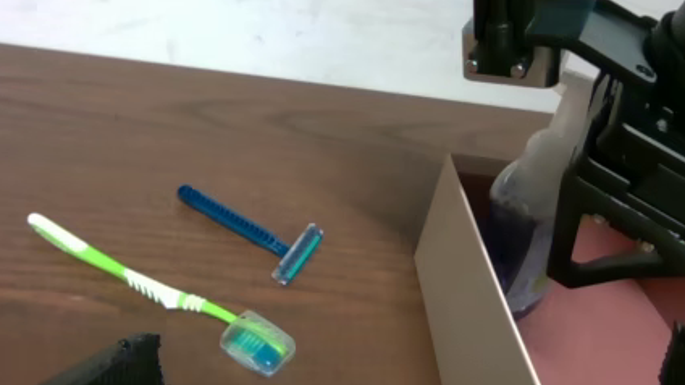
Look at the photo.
Sideways adjustment for the green toothbrush @ (257, 342)?
A. left 3.1 in B. right 3.1 in
=> A
In a straight line, how far is the box @ (595, 353) from the fingertips?
A. 6.1 in B. 11.8 in
=> B
is the gripper right of the blue handle @ (193, 196)
A. Yes B. No
=> A
Tool tip moves 9 in along its heading. Still short of the green toothbrush @ (257, 342) afterwards?
A. No B. Yes
=> A
What's the along-axis gap between the gripper tips and the blue handle @ (193, 196)?
A. 10.4 in B. 6.9 in
=> A
